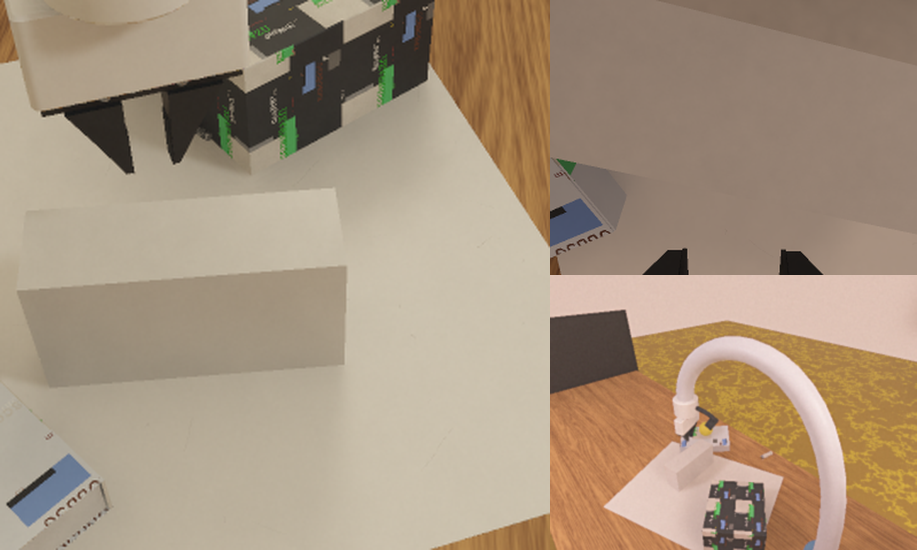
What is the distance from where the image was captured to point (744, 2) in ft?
0.49

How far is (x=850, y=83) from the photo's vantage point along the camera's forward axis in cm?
14.4

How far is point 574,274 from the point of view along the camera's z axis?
1.003ft

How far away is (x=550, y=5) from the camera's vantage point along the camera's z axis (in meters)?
0.14
